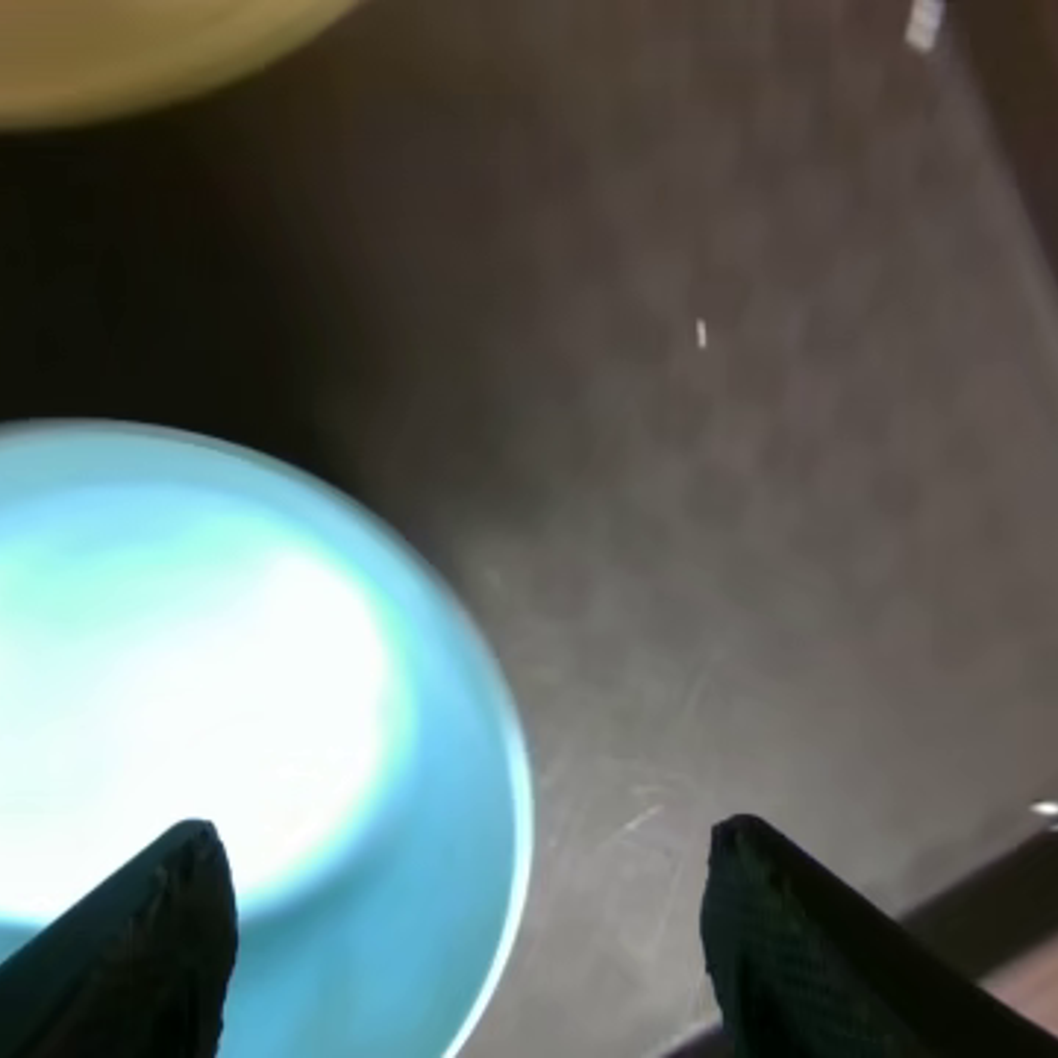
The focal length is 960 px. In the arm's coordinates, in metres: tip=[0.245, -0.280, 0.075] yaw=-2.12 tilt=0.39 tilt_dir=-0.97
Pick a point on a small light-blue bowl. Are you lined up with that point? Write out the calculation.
Small light-blue bowl: at (77, 633)
Going straight down, the gripper lands at: (381, 678)
Error right in the picture ≈ -0.052 m
Error up in the picture ≈ 0.009 m
Picture right, in the arm's axes = (cos(yaw), sin(yaw)) = (cos(-2.12), sin(-2.12)) = (-0.522, -0.853)
Picture up, in the arm's axes = (-sin(yaw), cos(yaw)) = (0.853, -0.522)
Move = error right · picture right + error up · picture up = -0.052 · (-0.522, -0.853) + 0.009 · (0.853, -0.522) = (0.035, 0.040) m
Target = tip + move = (0.245, -0.280) + (0.035, 0.040) = (0.280, -0.240) m
Distance to move = √(0.035² + 0.040²) = 0.053 m
Lined up (within 0.02 m)? 0.053 ≥ 0.02, so no
